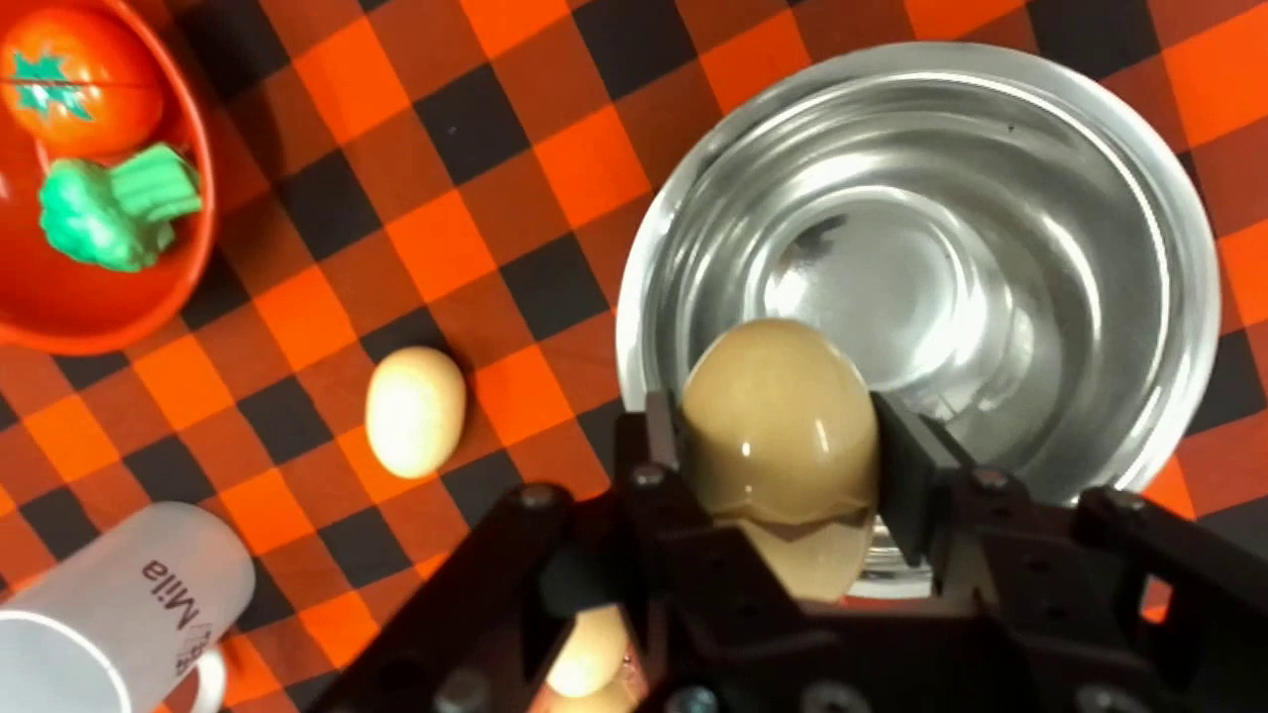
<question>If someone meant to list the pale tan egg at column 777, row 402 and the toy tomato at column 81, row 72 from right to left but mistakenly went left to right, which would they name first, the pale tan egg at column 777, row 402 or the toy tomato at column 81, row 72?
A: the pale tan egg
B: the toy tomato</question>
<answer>B</answer>
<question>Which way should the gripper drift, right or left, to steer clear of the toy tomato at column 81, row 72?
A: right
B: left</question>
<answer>A</answer>
